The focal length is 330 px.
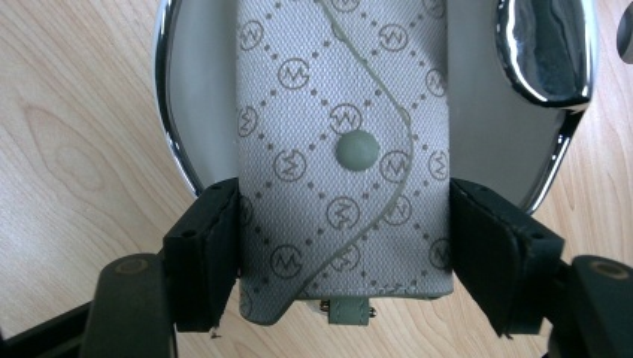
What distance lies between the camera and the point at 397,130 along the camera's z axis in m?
0.08

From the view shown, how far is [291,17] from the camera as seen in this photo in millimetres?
76

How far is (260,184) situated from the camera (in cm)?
7.9

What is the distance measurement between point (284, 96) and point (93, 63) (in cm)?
11.7

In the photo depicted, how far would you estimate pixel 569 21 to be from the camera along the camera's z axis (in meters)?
0.08

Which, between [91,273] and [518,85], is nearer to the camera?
[518,85]

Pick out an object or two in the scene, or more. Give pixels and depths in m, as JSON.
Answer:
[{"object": "grey monogram pouch", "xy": [344, 149], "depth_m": 0.078}]

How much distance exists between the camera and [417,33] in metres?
0.08

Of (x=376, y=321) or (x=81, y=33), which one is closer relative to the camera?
(x=81, y=33)

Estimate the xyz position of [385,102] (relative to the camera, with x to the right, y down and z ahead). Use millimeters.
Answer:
(17, -19, 78)

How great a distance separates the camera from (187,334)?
190mm

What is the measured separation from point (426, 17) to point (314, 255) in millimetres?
66

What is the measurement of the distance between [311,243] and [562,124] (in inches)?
3.27

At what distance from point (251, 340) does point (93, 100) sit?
6.42 inches

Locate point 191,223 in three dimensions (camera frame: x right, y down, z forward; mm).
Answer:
(-26, 9, 69)

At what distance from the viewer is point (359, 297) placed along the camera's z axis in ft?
0.27

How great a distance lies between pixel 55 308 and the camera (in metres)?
0.16

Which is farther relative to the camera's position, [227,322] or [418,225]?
[227,322]
